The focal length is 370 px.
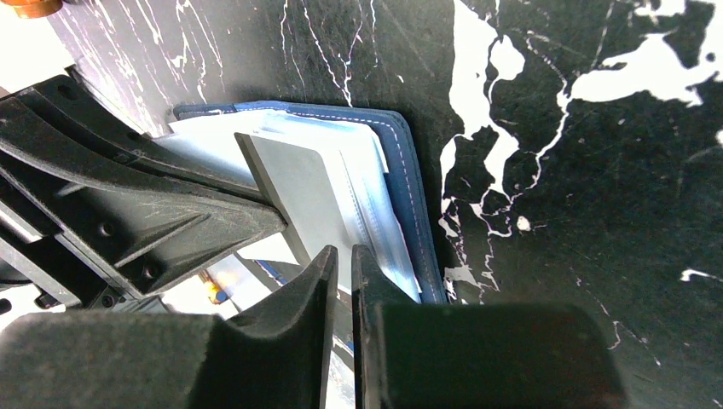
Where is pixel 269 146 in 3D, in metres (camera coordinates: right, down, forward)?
(-0.037, -0.025, 0.149)

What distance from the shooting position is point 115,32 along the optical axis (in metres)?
0.27

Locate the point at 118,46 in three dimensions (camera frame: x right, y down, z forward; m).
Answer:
(-0.193, -0.128, 0.289)

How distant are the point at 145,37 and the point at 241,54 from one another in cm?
12.2

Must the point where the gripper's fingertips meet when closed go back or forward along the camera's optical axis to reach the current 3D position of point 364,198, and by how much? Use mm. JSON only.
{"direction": "back", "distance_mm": 23}

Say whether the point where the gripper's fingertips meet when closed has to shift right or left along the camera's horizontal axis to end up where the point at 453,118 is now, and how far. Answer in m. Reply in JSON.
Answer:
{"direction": "right", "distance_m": 0.031}

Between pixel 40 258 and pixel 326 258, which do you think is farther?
pixel 40 258

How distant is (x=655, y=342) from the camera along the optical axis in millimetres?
90

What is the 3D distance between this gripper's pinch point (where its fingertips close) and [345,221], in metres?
0.01

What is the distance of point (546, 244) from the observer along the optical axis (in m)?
0.10

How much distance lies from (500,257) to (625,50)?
0.218ft

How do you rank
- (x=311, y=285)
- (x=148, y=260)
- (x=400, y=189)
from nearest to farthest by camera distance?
(x=311, y=285)
(x=400, y=189)
(x=148, y=260)

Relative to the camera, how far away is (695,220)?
6.9 centimetres

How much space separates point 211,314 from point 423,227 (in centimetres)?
9.3

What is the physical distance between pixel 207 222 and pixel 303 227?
0.155 ft

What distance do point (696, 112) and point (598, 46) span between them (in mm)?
19

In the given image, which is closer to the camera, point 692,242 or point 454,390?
point 454,390

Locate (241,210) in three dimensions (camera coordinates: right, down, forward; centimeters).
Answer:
(-5.7, 0.1, 17.5)

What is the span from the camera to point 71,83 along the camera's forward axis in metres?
0.17

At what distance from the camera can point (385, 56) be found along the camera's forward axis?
10.0 cm

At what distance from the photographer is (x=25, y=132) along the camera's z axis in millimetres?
142

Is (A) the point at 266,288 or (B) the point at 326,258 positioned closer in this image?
(B) the point at 326,258

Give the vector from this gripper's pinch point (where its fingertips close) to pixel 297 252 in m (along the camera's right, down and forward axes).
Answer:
(-0.027, 0.007, 0.052)

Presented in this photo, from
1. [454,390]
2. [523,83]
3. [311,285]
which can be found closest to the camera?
[454,390]

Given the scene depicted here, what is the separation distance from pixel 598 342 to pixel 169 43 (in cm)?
24.2

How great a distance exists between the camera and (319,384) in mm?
109

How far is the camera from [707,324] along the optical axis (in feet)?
0.26
